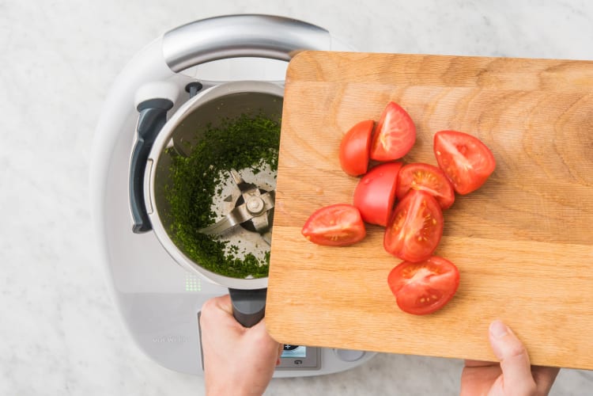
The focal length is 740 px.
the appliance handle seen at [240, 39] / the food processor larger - the food processor
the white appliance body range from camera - 71.8 cm
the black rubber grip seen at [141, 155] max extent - 11.6 cm
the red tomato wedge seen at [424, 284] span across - 4.0 cm
